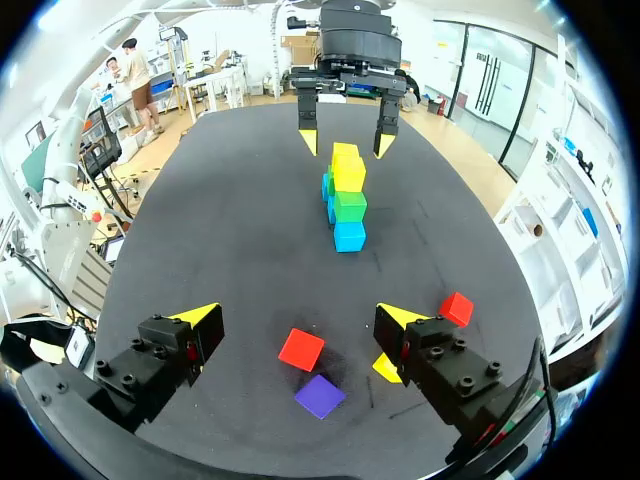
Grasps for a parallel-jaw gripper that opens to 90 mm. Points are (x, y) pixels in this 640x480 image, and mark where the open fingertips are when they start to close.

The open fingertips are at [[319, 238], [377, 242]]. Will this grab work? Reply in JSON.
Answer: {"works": false, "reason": "misses"}

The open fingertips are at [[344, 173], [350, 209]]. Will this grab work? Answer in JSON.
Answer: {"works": false, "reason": "finger_hits_object"}

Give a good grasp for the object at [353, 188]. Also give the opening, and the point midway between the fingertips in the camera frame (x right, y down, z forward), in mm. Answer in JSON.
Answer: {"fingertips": [[324, 186], [368, 187]], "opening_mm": 53, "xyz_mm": [47, -55, 242]}

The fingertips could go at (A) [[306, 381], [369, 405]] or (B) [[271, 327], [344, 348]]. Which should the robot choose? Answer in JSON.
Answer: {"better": "B", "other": "finger_hits_object"}

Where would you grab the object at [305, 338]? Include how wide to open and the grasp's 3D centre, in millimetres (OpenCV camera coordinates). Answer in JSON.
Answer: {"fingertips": [[277, 341], [327, 362]], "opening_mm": 52, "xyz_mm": [-4, 111, 174]}

